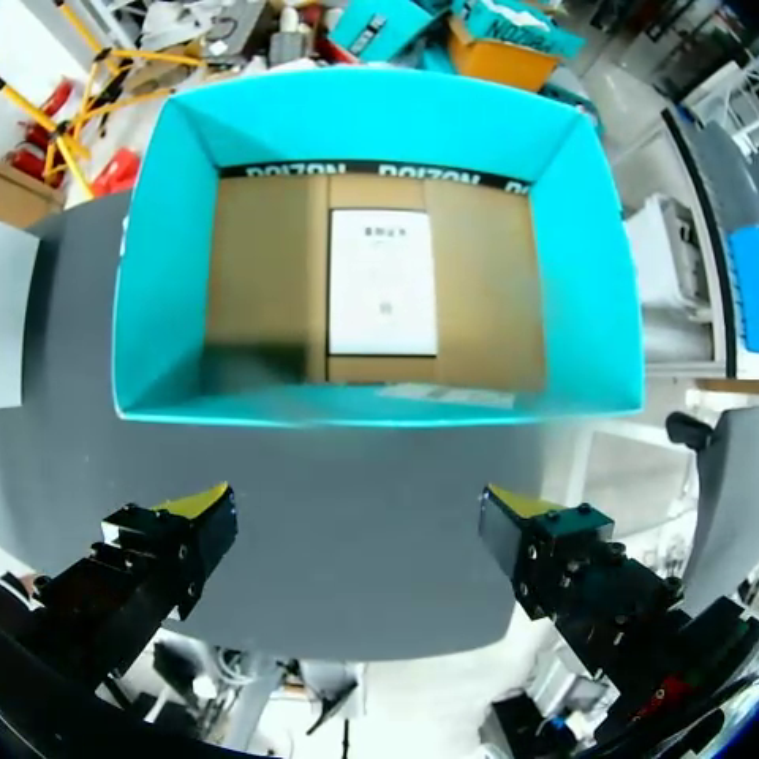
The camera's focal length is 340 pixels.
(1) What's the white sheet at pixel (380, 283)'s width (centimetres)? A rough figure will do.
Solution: It measures about 11 cm.
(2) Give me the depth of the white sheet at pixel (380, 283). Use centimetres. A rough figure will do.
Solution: Close to 35 cm.
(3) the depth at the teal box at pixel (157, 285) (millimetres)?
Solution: That's 240 mm.
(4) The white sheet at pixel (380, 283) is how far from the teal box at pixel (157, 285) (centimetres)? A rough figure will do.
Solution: Somewhere around 22 cm.
